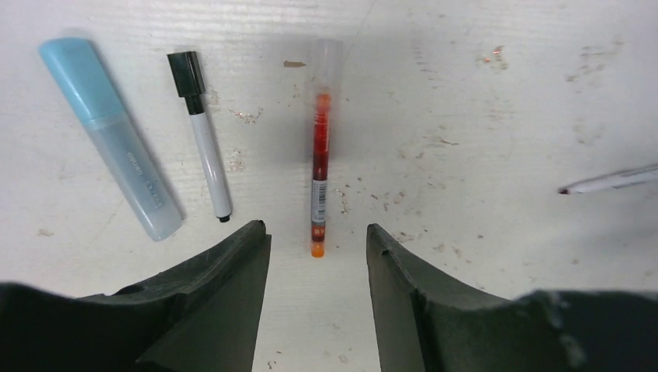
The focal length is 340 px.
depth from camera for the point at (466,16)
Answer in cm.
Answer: 19.6 centimeters
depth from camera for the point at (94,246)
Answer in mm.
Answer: 224 millimeters
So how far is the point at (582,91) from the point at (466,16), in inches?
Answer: 3.9 inches
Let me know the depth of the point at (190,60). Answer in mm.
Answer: 180 millimeters
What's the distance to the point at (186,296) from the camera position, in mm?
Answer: 68 millimeters
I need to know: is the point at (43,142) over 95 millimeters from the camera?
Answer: yes
